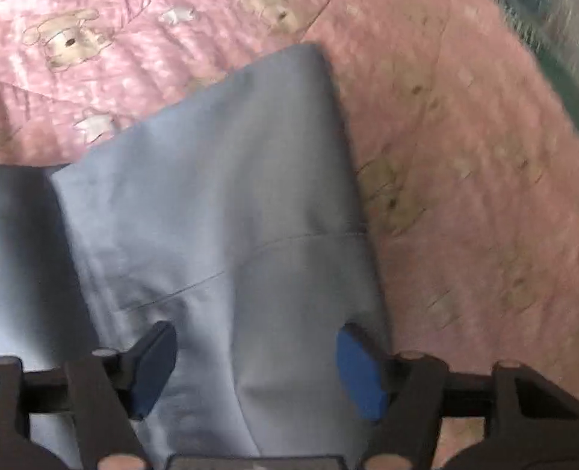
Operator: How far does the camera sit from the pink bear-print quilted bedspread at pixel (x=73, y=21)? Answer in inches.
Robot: Around 10.0 in.
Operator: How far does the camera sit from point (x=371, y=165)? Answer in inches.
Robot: Around 11.3 in.
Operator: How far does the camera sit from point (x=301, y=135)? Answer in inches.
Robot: Around 6.8 in.
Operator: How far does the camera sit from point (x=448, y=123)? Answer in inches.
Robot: Around 13.0 in.
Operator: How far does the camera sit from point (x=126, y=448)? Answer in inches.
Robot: Around 2.4 in.
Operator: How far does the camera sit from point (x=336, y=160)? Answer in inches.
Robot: Around 6.9 in.
